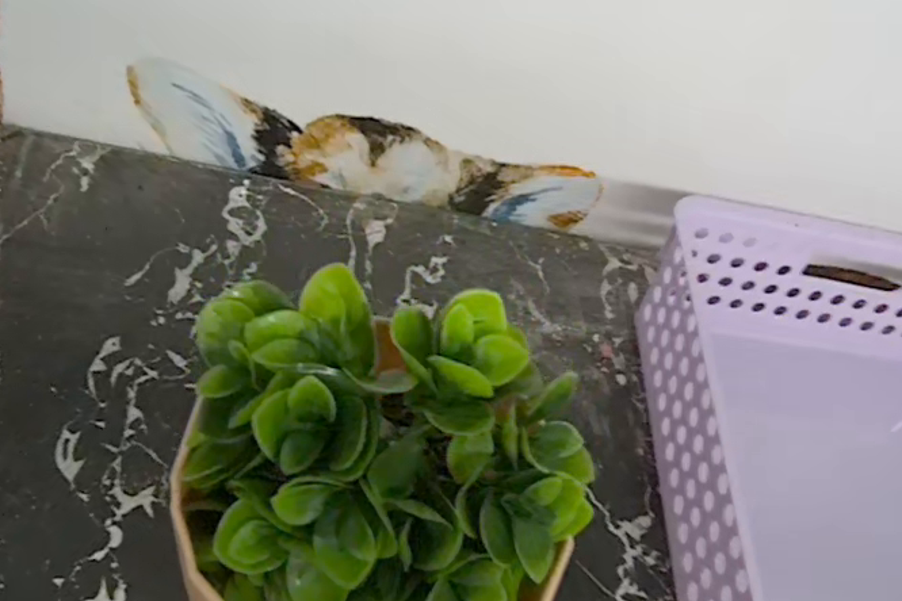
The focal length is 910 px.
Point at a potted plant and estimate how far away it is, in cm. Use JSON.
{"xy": [381, 508], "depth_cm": 27.3}
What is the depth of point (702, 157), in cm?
55.9
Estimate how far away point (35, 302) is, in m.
0.463
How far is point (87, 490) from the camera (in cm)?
41.3
